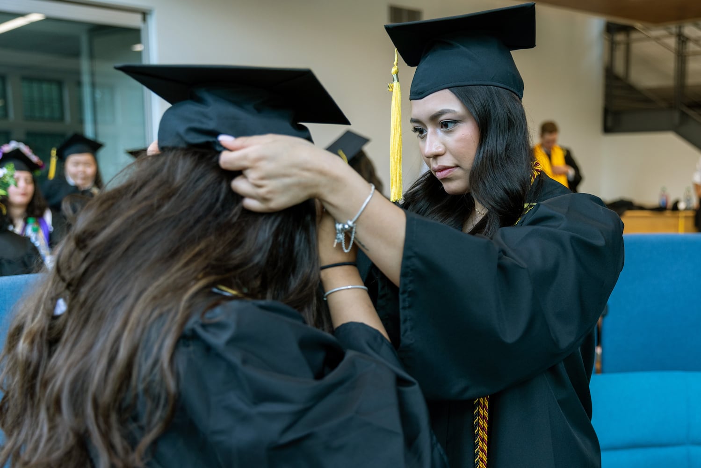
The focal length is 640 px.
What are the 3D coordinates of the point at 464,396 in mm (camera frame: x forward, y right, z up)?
(1107, 197, -282)

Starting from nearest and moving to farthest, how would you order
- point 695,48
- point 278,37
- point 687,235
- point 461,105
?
point 461,105 < point 687,235 < point 278,37 < point 695,48

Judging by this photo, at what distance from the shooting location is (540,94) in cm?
930

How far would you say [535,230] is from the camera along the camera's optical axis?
3.86 ft

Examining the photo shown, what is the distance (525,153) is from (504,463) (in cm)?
68

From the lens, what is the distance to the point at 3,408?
111 centimetres

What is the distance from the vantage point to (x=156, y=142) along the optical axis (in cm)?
107

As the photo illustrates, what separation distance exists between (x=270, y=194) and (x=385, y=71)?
21.6 ft

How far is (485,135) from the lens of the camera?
1.45 m

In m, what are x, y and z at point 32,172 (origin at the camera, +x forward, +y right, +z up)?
(4.54, -2.26, 0.44)

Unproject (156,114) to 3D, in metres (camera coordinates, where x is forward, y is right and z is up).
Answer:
(5.52, -1.68, 1.03)

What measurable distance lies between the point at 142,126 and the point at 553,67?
252 inches

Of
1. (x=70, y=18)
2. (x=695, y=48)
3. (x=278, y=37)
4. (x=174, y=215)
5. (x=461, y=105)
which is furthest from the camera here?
(x=695, y=48)

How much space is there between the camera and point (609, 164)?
35.4 feet

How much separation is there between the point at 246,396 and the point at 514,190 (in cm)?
80

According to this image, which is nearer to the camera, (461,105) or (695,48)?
(461,105)

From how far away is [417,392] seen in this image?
3.24 ft

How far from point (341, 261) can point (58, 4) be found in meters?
4.74

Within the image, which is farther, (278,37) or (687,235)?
(278,37)

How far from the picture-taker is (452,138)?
4.79 feet

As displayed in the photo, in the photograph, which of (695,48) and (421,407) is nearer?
(421,407)

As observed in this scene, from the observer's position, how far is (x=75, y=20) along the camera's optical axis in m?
5.04

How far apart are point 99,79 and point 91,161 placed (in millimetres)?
903
